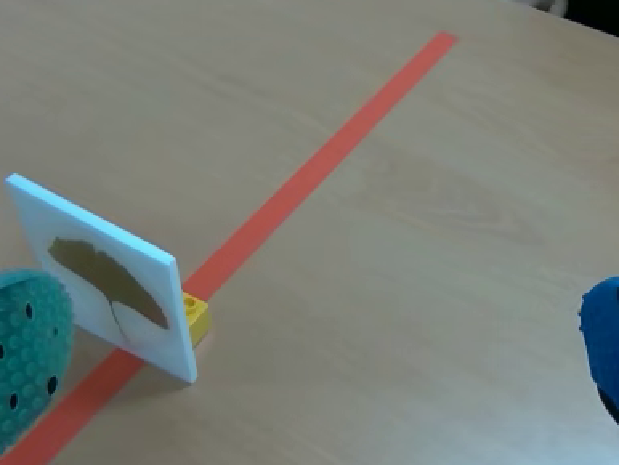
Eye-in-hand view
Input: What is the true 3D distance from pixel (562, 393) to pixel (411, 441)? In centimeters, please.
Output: About 9.1 cm.
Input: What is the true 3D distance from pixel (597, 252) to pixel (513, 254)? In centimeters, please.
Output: About 5.8 cm.
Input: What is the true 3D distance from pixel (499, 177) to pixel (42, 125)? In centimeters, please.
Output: About 33.4 cm.
